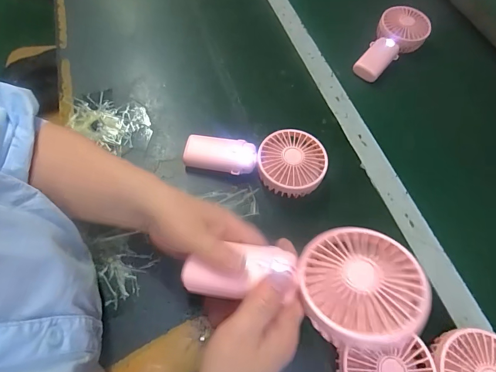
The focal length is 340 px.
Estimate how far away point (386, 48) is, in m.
0.595
